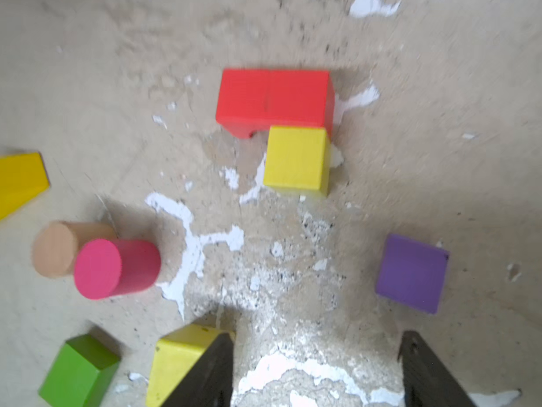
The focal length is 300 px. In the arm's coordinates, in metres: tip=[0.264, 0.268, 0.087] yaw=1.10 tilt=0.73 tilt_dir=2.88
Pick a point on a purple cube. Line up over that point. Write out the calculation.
Purple cube: at (413, 272)
Where the gripper would land: (336, 312)
Gap right in the picture ≈ 0.040 m
Gap up in the picture ≈ 0.020 m
Picture right, in the arm's axes = (cos(yaw), sin(yaw)) = (cos(1.10), sin(1.10)) = (0.454, 0.891)
Picture up, in the arm's axes = (-sin(yaw), cos(yaw)) = (-0.891, 0.454)
Move = gap right × picture right + gap up × picture up = 0.040 × (0.454, 0.891) + 0.020 × (-0.891, 0.454) = (0.000, 0.045) m
Goal = tip + move = (0.264, 0.268) + (0.000, 0.045) = (0.264, 0.313) m
Distance to move = √(0.000² + 0.045²) = 0.045 m
Lined up before the move (within 0.02 m)? 0.045 ≥ 0.02, so no
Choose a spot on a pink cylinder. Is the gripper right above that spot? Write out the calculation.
Pink cylinder: at (116, 269)
Where the gripper would land: (336, 312)
Gap right in the picture ≈ -0.110 m
Gap up in the picture ≈ 0.022 m
Picture right, in the arm's axes = (cos(yaw), sin(yaw)) = (cos(1.10), sin(1.10)) = (0.454, 0.891)
Picture up, in the arm's axes = (-sin(yaw), cos(yaw)) = (-0.891, 0.454)
Move = gap right × picture right + gap up × picture up = -0.110 × (0.454, 0.891) + 0.022 × (-0.891, 0.454) = (-0.070, -0.088) m
Goal = tip + move = (0.264, 0.268) + (-0.070, -0.088) = (0.194, 0.180) m
Distance to move = √((-0.070)² + (-0.088)²) = 0.112 m
Lined up (within 0.02 m)? 0.112 ≥ 0.02, so no
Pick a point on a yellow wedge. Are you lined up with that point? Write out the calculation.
Yellow wedge: at (0, 186)
Where the gripper would land: (336, 312)
Gap right in the picture ≈ -0.214 m
Gap up in the picture ≈ 0.070 m
Picture right, in the arm's axes = (cos(yaw), sin(yaw)) = (cos(1.10), sin(1.10)) = (0.454, 0.891)
Picture up, in the arm's axes = (-sin(yaw), cos(yaw)) = (-0.891, 0.454)
Move = gap right × picture right + gap up × picture up = -0.214 × (0.454, 0.891) + 0.070 × (-0.891, 0.454) = (-0.160, -0.159) m
Goal = tip + move = (0.264, 0.268) + (-0.160, -0.159) = (0.104, 0.109) m
Distance to move = √((-0.160)² + (-0.159)²) = 0.226 m
Lined up (within 0.02 m)? 0.226 ≥ 0.02, so no
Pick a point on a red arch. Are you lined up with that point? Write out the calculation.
Red arch: at (274, 99)
Where the gripper would land: (336, 312)
Gap right in the picture ≈ -0.027 m
Gap up in the picture ≈ 0.103 m
Picture right, in the arm's axes = (cos(yaw), sin(yaw)) = (cos(1.10), sin(1.10)) = (0.454, 0.891)
Picture up, in the arm's axes = (-sin(yaw), cos(yaw)) = (-0.891, 0.454)
Move = gap right × picture right + gap up × picture up = -0.027 × (0.454, 0.891) + 0.103 × (-0.891, 0.454) = (-0.104, 0.023) m
Goal = tip + move = (0.264, 0.268) + (-0.104, 0.023) = (0.160, 0.291) m
Distance to move = √((-0.104)² + 0.023²) = 0.107 m
Lined up (within 0.02 m)? 0.107 ≥ 0.02, so no
